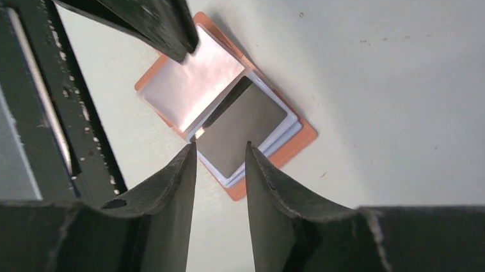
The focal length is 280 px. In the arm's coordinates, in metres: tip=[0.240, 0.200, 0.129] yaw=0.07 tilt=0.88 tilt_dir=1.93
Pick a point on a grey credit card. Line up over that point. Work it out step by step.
Grey credit card: pixel (247, 115)
Going straight down, the gripper lands at: (258, 130)
Offset right in the picture ≈ -0.009 m
Offset up in the picture ≈ 0.014 m
Picture right, in the arm's axes = (cos(yaw), sin(yaw)) = (cos(0.07), sin(0.07)) = (0.998, 0.070)
Picture up, in the arm's axes = (-sin(yaw), cos(yaw)) = (-0.070, 0.998)
Move = offset right * picture right + offset up * picture up = -0.009 * (0.998, 0.070) + 0.014 * (-0.070, 0.998) = (-0.010, 0.013) m
Target = tip + move = (0.240, 0.200) + (-0.010, 0.013) = (0.230, 0.213) m
Length of the move = sqrt((-0.010)^2 + 0.013^2) = 0.016 m
Lined up to begin with (within 0.02 m)? 0.016 < 0.02, so yes
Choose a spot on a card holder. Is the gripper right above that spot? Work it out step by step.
Card holder: pixel (281, 149)
Going straight down, the gripper lands at: (258, 130)
Offset right in the picture ≈ 0.021 m
Offset up in the picture ≈ -0.017 m
Picture right, in the arm's axes = (cos(yaw), sin(yaw)) = (cos(0.07), sin(0.07)) = (0.998, 0.070)
Picture up, in the arm's axes = (-sin(yaw), cos(yaw)) = (-0.070, 0.998)
Move = offset right * picture right + offset up * picture up = 0.021 * (0.998, 0.070) + (-0.017) * (-0.070, 0.998) = (0.022, -0.015) m
Target = tip + move = (0.240, 0.200) + (0.022, -0.015) = (0.262, 0.185) m
Length of the move = sqrt(0.022^2 + (-0.015)^2) = 0.027 m
Lined up (within 0.02 m)? 0.027 >= 0.02, so no
